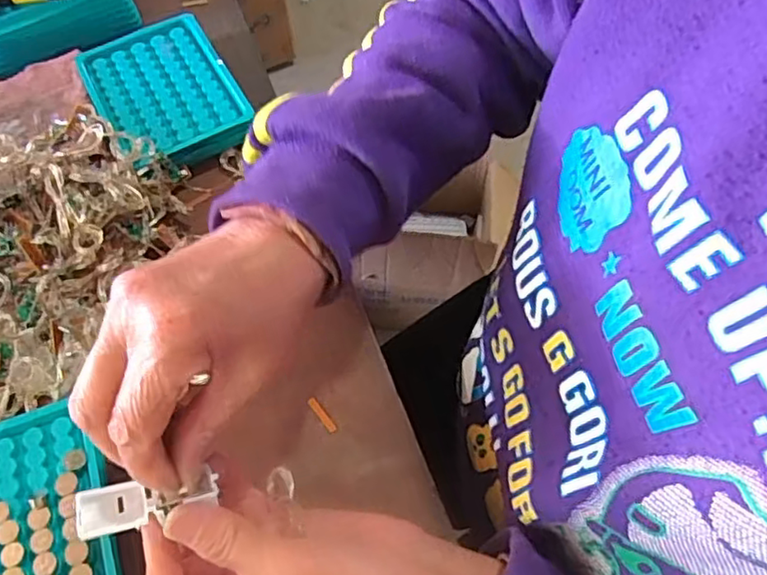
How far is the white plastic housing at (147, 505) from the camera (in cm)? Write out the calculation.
Endpoints: (74, 520), (218, 484)
True span: about 6.0 cm
Apparent span = sqrt((218 - 74)^2 + (520 - 484)^2) = 148 px
Focal length: about 640 px
Depth = focal length * true span / apparent span = 640 * 6.0 / 148 = 25.9 cm
